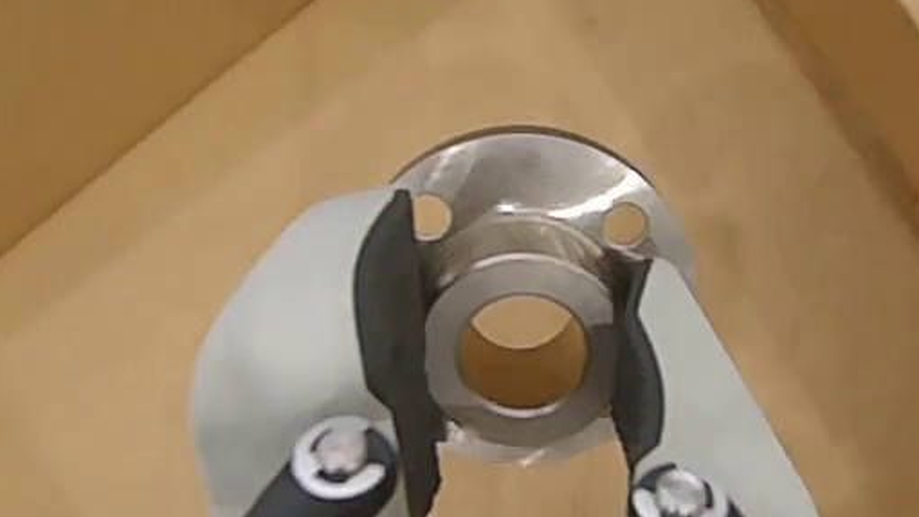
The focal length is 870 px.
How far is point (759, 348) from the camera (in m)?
0.204
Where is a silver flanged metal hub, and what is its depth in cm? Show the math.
Position in the image: (536, 231)
Opposite edges: (528, 127), (579, 449)
Apparent size = √((579 − 528)² + (449 − 127)²) = 326 px
True size ≈ 5.1 cm
Distance = focal length × true size ÷ apparent size = 870 × 5.1 ÷ 326 = 13.6 cm
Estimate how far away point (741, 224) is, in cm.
20.4
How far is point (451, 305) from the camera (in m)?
0.124
